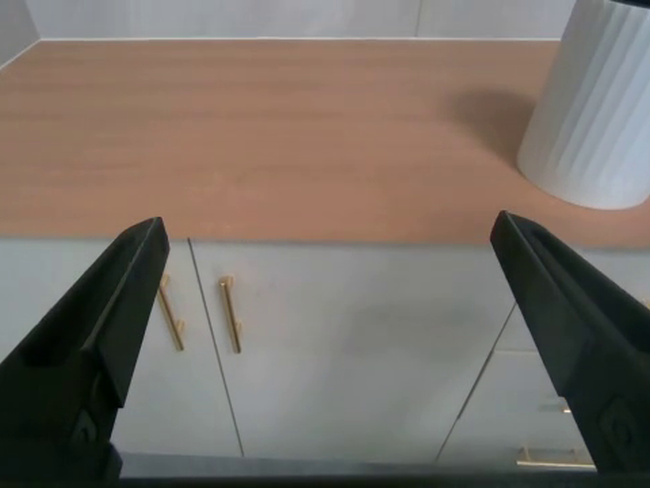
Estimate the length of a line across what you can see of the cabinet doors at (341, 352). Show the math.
True size ≈ 39.3 cm
Opposite edges: (219, 351), (488, 354)
Apparent size = √((488 − 219)² + (354 − 351)²) = 269 px
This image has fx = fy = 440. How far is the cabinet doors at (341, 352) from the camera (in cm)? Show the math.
Depth = focal length × true size / apparent size = 440 × 39.3 / 269 = 64.3 cm
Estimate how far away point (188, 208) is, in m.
0.483
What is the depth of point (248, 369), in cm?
68.2
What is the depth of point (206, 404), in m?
0.784
